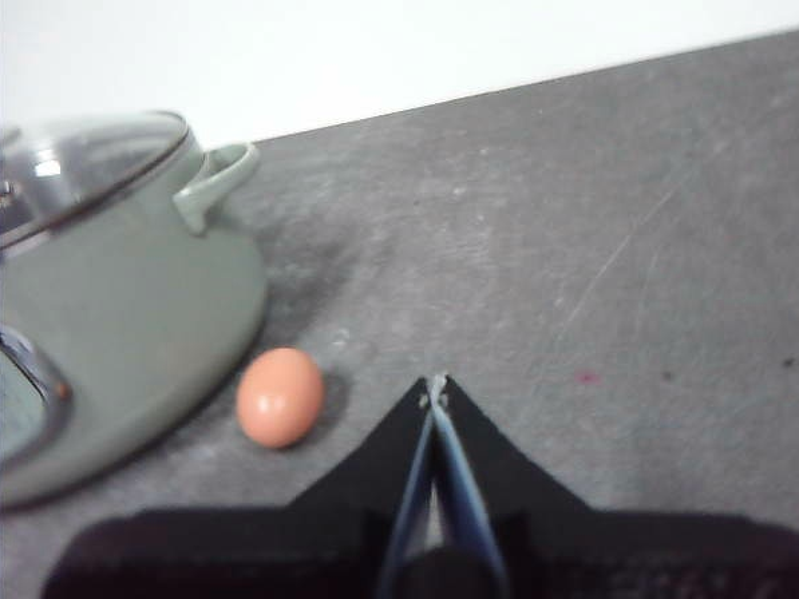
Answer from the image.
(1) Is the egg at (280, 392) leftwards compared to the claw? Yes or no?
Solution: Yes.
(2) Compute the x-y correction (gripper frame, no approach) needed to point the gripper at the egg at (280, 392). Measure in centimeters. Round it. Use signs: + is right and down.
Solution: -8, 9
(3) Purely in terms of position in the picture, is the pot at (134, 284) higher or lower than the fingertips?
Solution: Higher.
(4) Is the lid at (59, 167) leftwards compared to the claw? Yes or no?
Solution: Yes.
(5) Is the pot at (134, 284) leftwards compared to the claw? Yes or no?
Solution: Yes.
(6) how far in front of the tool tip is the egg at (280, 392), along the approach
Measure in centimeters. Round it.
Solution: 15
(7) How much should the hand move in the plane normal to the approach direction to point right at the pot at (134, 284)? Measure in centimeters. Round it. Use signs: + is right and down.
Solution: -15, 4
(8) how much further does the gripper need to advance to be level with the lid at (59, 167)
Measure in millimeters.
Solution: 307
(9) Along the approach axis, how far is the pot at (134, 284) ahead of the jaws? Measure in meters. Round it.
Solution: 0.16
